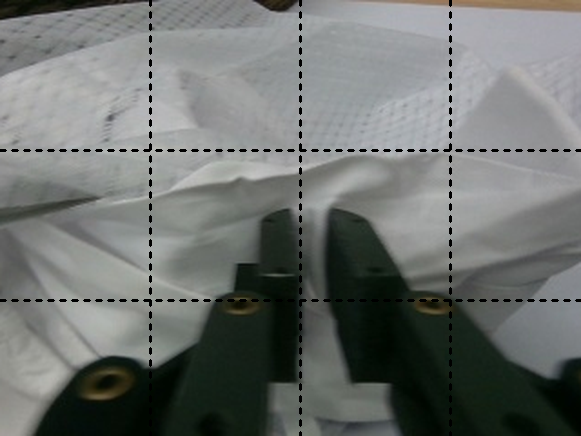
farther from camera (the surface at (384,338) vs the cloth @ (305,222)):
cloth @ (305,222)
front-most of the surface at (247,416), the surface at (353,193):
surface at (247,416)
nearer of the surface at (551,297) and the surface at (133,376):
surface at (133,376)
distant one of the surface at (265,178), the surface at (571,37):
surface at (571,37)
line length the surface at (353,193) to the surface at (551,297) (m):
0.079
